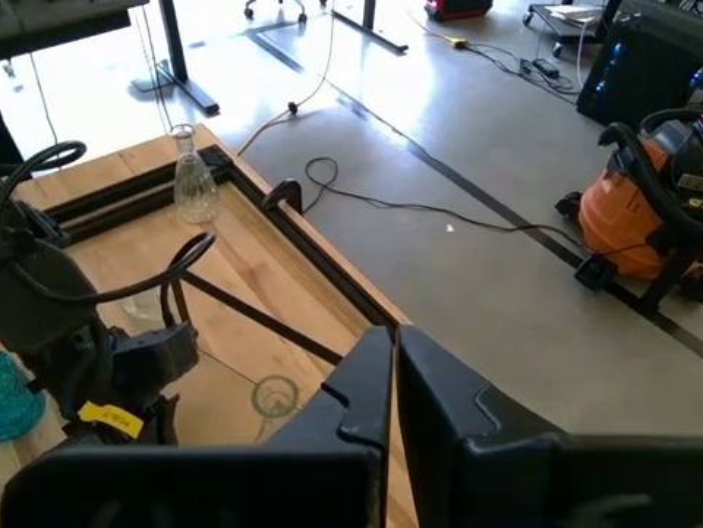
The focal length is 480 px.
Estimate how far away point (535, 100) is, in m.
2.863
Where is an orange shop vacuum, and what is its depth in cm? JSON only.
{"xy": [675, 204], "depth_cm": 150.7}
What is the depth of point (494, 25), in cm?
366.4
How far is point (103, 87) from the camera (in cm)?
267.6
